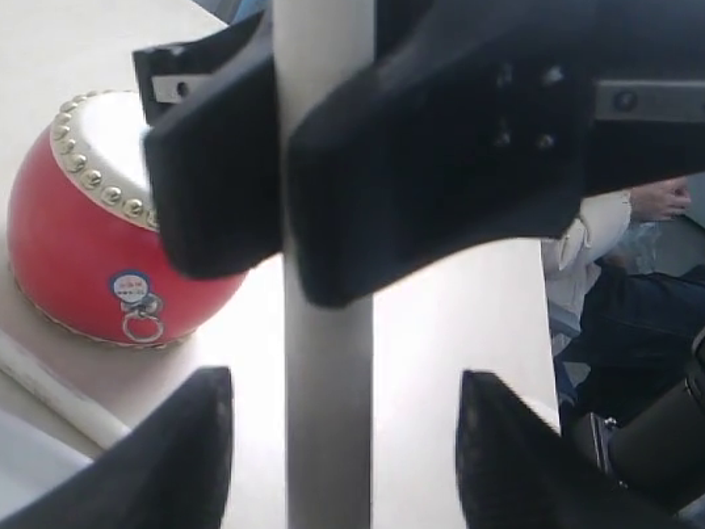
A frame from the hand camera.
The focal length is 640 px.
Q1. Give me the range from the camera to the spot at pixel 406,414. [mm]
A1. 459 mm.

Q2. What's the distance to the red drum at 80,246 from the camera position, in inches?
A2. 12.3 in.

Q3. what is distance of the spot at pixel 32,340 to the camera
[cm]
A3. 34.0 cm.

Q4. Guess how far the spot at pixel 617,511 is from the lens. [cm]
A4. 7.5 cm.

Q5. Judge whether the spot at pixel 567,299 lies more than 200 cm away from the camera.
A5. No.

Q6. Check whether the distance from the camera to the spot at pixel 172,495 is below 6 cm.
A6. No.

